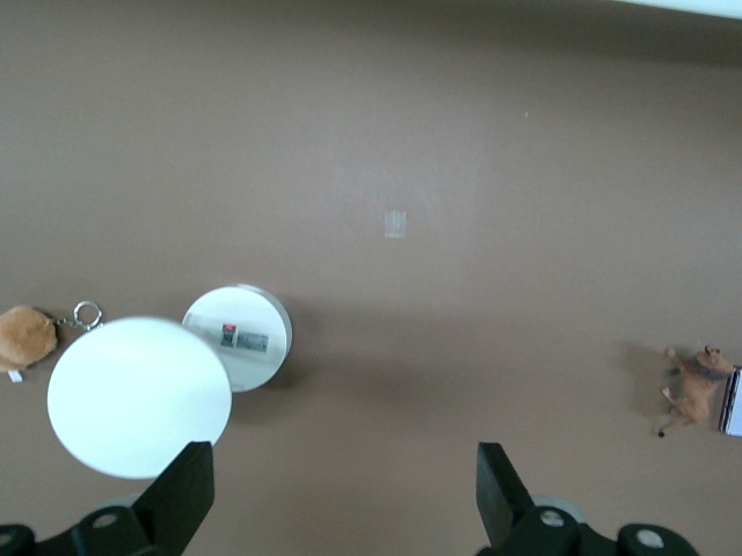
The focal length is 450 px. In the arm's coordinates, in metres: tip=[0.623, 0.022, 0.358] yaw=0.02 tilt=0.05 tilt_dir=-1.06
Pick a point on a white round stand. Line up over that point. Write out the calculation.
White round stand: at (140, 388)
Going straight down, the gripper lands at: (358, 294)
Gap right in the picture: about -0.148 m
Gap up in the picture: about -0.026 m
Picture right, in the arm's axes = (cos(yaw), sin(yaw)) = (cos(0.02), sin(0.02)) = (1.000, 0.020)
Picture up, in the arm's axes = (-sin(yaw), cos(yaw)) = (-0.020, 1.000)
Move = gap right * picture right + gap up * picture up = -0.148 * (1.000, 0.020) + (-0.026) * (-0.020, 1.000) = (-0.147, -0.029) m
Goal = tip + move = (0.623, 0.022) + (-0.147, -0.029) = (0.476, -0.007) m
Length of the move = sqrt((-0.147)^2 + (-0.029)^2) = 0.150 m
Lined up before moving (within 0.02 m)? 0.150 >= 0.02, so no
